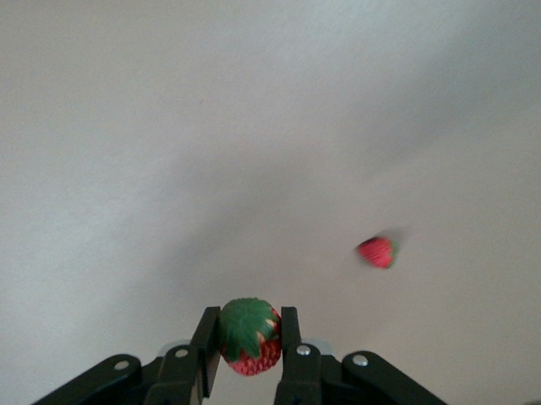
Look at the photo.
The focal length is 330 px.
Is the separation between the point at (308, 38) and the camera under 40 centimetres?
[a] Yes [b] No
a
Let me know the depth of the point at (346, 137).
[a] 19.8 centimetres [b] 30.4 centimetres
b
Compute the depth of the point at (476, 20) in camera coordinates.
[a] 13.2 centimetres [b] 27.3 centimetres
b
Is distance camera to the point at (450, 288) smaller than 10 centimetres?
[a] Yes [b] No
b
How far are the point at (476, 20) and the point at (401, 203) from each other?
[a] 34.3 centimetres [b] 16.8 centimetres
b
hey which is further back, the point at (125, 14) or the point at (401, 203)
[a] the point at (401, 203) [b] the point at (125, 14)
a
